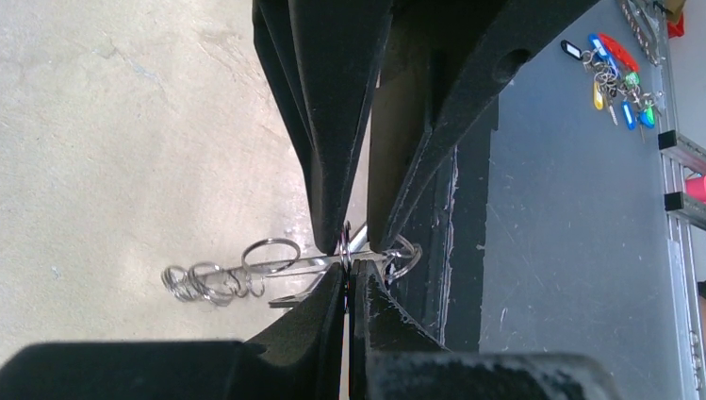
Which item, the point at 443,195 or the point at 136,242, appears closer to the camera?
the point at 136,242

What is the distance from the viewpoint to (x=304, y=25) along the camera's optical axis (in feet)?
0.239

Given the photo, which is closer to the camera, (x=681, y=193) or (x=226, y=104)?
(x=226, y=104)

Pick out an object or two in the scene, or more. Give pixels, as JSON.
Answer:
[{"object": "keyring", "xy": [346, 243]}]

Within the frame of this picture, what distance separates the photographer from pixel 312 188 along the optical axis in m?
0.130

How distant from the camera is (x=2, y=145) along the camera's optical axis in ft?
0.861

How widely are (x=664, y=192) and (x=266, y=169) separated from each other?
0.663 m

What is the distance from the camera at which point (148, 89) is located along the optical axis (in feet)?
1.013

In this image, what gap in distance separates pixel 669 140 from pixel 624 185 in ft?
0.571

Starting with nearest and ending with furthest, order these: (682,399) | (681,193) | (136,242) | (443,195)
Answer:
(136,242) → (443,195) → (682,399) → (681,193)

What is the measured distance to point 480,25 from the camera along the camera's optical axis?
0.256 ft

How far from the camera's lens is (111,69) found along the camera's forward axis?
30.0 cm

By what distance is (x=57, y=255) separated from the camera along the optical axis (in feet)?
0.863

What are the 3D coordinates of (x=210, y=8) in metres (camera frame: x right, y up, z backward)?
(-0.119, 0.161, -0.345)

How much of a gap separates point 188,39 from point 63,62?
0.284 ft

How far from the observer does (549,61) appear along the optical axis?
1.826ft

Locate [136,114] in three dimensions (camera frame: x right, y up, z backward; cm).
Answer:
(-15.7, 6.2, -30.1)

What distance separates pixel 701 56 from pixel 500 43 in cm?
277.0
